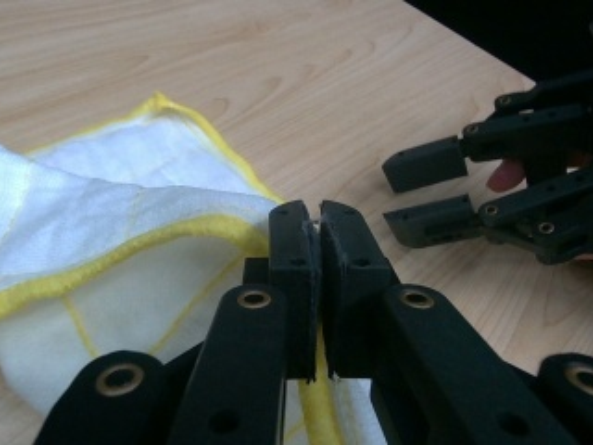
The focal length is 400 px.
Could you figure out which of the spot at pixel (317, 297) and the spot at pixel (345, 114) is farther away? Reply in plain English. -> That's the spot at pixel (345, 114).
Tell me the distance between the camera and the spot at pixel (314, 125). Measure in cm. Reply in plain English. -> Roughly 26.7 centimetres from the viewpoint.
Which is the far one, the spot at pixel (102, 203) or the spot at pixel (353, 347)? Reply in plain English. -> The spot at pixel (102, 203) is further away.
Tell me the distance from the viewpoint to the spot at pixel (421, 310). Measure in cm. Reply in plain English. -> The depth is 6.9 centimetres.
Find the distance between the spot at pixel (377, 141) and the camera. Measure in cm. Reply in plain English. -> Somewhere near 27.2 centimetres.
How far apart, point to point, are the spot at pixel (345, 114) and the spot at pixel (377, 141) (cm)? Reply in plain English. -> They're about 3.1 centimetres apart.
